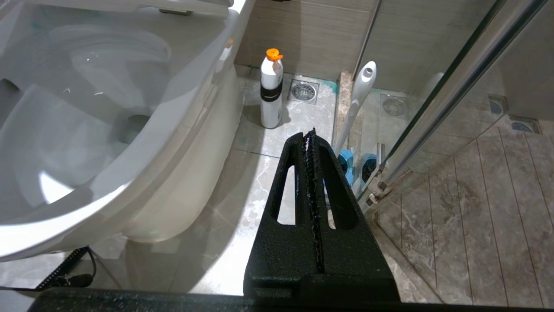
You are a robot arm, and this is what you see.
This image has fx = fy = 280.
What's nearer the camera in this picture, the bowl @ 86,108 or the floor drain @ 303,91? The bowl.
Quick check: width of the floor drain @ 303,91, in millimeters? 98 mm.
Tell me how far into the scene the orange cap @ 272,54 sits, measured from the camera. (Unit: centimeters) 68.0 cm.
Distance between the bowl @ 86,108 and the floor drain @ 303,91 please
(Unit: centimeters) 65.2 cm.
